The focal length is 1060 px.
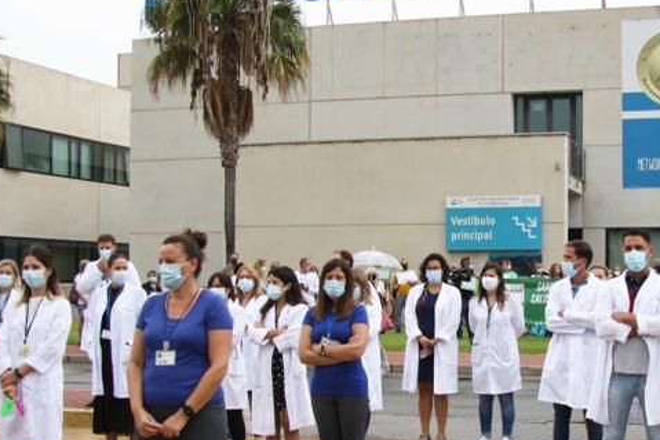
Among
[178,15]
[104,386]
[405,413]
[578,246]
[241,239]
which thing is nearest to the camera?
[578,246]

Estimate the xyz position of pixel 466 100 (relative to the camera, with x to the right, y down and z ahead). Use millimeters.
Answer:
(4190, -3680, 32492)

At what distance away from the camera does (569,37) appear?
1236 inches

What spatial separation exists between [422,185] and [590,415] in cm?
2222

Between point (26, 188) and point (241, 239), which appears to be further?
point (26, 188)

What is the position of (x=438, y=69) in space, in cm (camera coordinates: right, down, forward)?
(337, -462, 3278)

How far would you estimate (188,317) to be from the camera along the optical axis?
5.82 m

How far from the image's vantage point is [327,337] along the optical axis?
7.51 meters

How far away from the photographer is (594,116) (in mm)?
31025

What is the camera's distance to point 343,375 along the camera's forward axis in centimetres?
748

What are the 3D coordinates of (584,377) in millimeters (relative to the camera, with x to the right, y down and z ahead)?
(2219, 1369, 9005)

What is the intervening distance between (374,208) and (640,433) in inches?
772

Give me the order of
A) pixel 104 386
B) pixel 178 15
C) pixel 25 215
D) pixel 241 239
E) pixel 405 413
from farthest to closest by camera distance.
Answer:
1. pixel 25 215
2. pixel 241 239
3. pixel 178 15
4. pixel 405 413
5. pixel 104 386

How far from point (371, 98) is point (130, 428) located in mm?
24361

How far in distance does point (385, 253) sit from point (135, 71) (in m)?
11.9

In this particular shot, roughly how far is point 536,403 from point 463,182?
1575 centimetres

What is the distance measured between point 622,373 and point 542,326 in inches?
665

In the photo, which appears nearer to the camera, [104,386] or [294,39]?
[104,386]

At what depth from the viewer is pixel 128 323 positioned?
9.71 metres

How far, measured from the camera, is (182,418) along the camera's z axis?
223 inches

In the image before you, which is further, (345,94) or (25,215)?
(25,215)

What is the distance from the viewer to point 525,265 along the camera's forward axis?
2898 centimetres

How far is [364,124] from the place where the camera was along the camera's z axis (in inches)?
1322
